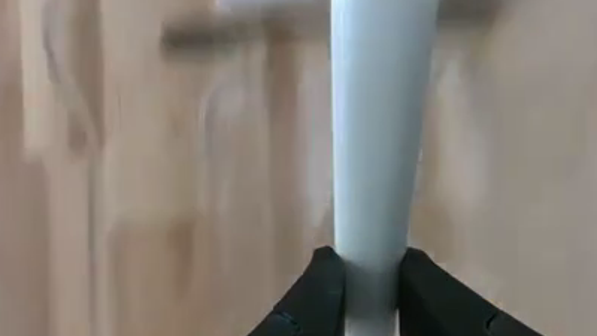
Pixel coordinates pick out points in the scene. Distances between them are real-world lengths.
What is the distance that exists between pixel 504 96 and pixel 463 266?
0.284ft

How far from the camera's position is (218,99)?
9.99 inches

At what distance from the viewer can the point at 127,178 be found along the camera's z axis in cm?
25.7

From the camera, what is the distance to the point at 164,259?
9.92 inches

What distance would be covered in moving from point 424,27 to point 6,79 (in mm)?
260

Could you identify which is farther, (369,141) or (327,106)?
(327,106)

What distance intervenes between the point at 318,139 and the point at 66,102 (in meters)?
0.14

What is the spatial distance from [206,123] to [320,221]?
77 mm

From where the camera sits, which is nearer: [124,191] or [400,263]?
[400,263]

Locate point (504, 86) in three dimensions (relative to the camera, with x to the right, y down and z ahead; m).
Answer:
(0.102, -0.041, 0.235)

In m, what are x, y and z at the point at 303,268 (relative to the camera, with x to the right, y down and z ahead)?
(0.003, 0.050, 0.243)

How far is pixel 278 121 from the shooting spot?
0.25 meters

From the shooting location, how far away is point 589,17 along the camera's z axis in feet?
0.76

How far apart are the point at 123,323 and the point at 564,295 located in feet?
0.73

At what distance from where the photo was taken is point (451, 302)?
76mm

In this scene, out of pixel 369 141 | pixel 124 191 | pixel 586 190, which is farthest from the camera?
pixel 124 191

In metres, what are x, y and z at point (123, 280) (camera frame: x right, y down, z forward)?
(-0.091, 0.058, 0.254)

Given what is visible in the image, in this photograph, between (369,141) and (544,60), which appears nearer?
(369,141)

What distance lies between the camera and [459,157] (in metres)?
0.24

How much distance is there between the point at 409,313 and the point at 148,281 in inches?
7.68

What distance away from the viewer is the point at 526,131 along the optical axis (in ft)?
0.76

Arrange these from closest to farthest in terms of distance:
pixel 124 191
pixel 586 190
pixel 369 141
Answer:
pixel 369 141
pixel 586 190
pixel 124 191

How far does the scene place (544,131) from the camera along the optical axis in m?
0.23
